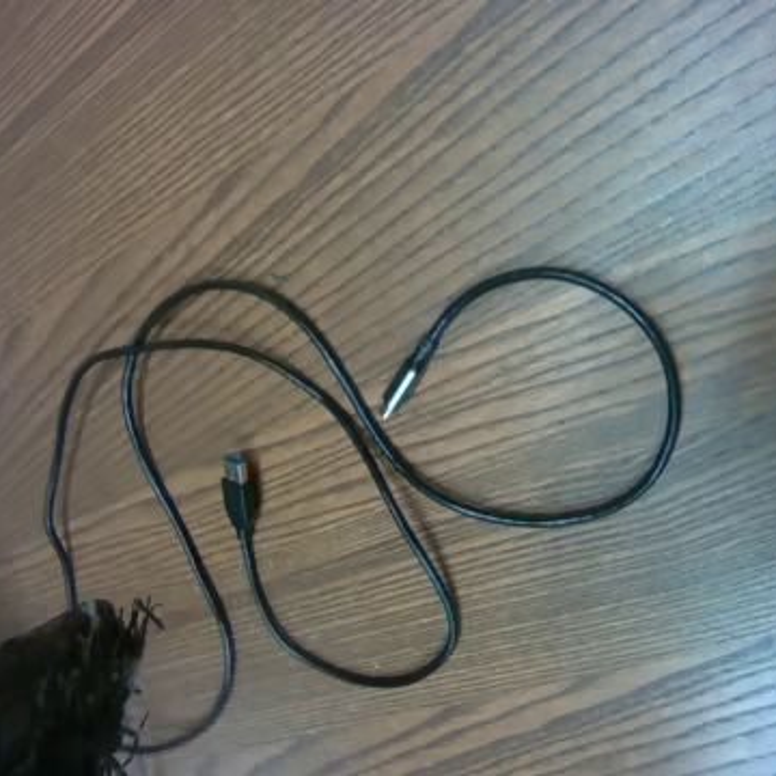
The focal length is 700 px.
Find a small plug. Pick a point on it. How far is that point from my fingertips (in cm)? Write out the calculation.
Where the fingertips would meet: pixel (488, 641), depth: about 9.5 cm
Small plug: pixel (240, 483), depth: about 36.1 cm
Forward = object depth - fingertip depth = 36.1 - 9.5 = 26.6 cm
Right of the fingertips: about -12.9 cm
Down from the fingertips: about 1.6 cm
Distance = sqrt(forward^2 + right^2 + down^2) = sqrt(26.6^2 + (-12.9)^2 + 1.6^2) = 29.6 cm
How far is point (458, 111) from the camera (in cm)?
28.8
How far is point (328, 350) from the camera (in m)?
0.332
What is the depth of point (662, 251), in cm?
27.0
